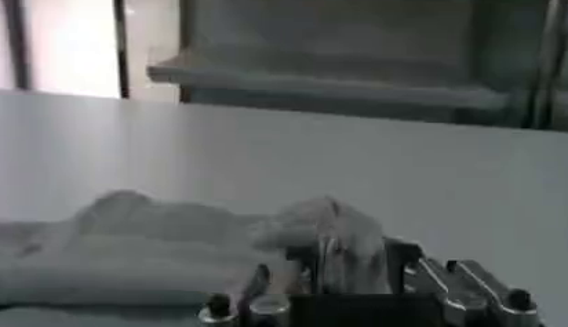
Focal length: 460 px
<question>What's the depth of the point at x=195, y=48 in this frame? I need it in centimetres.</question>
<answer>138.7</answer>
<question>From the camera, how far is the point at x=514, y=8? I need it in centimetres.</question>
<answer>127.2</answer>
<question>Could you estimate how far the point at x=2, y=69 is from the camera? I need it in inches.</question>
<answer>74.1</answer>
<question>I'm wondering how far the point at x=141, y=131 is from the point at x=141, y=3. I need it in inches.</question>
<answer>52.0</answer>
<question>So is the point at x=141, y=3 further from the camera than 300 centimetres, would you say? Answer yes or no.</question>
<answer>No.</answer>
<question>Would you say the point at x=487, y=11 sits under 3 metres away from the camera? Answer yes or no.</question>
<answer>Yes.</answer>
